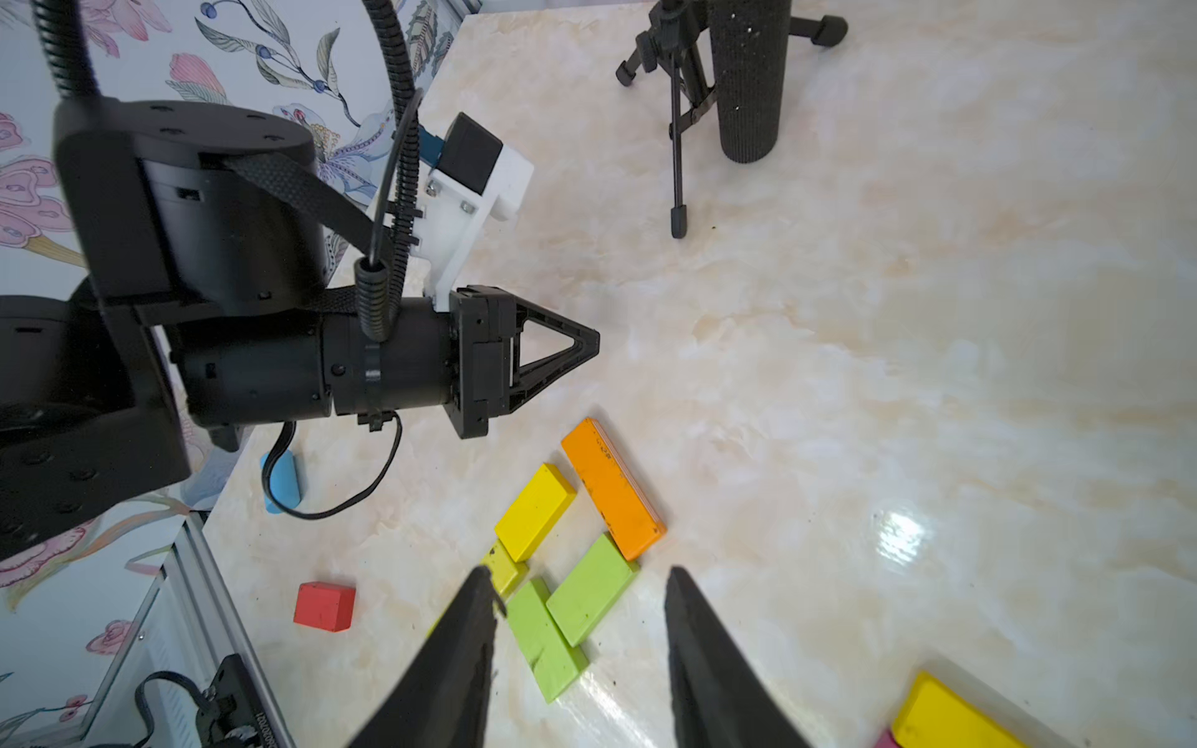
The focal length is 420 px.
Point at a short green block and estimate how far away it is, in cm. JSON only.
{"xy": [596, 583], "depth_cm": 26.3}
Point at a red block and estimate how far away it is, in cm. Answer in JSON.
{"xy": [326, 601], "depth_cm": 36.7}
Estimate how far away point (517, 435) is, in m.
0.340
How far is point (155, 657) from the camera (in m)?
0.486
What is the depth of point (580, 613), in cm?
26.3
